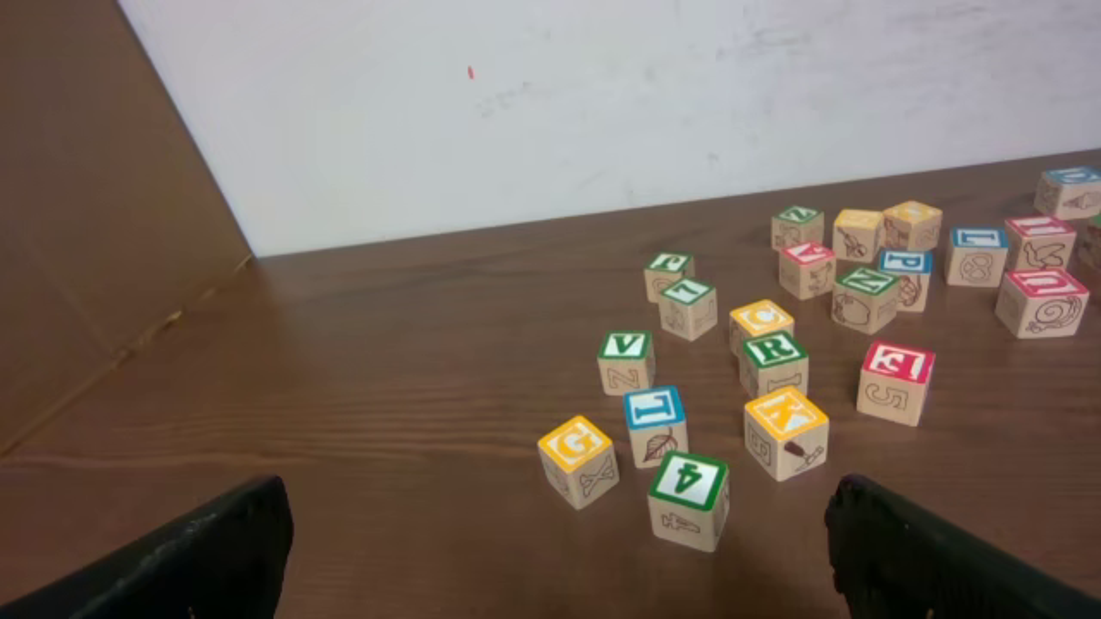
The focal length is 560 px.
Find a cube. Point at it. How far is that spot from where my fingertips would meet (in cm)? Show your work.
Where the fingertips would meet: pixel (549, 507), depth ≈ 9.5 cm
Cube: pixel (785, 420), depth ≈ 27.6 cm
Forward = object depth − fingertip depth = 27.6 − 9.5 = 18.1 cm
Right of the fingertips ≈ 11.5 cm
Down from the fingertips ≈ 2.1 cm
Total distance = √(forward² + right² + down²) = √(18.1² + 11.5² + 2.1²) = 21.5 cm
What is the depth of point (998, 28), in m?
0.476
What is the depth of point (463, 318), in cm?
48.4
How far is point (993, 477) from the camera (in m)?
0.261
